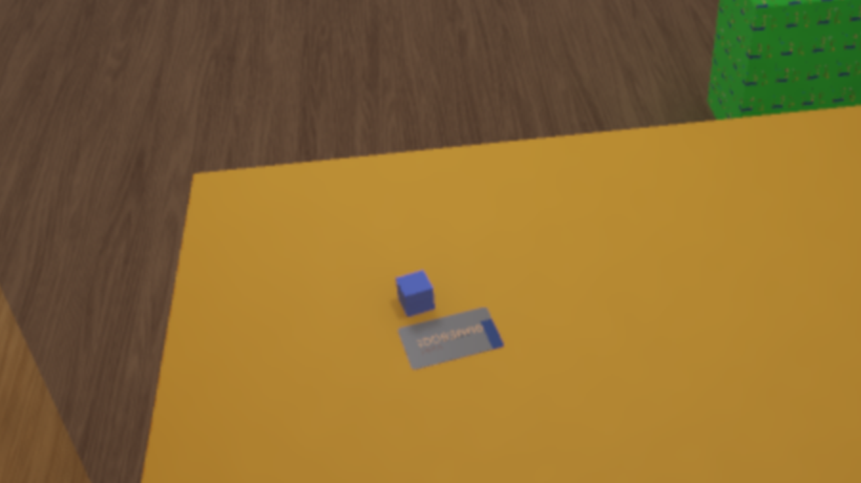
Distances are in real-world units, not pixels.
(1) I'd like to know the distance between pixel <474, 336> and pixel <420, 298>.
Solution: 6 cm
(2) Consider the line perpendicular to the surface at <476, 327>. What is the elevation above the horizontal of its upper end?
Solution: 90°
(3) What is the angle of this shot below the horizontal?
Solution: 40°
